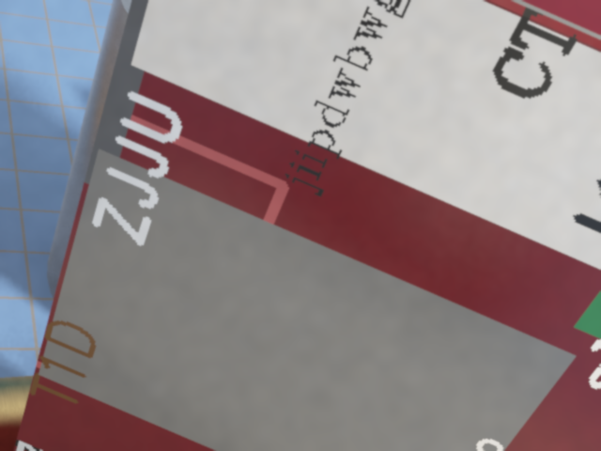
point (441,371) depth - 15.3 cm
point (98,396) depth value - 17.4 cm
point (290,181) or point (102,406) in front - Point (290,181)
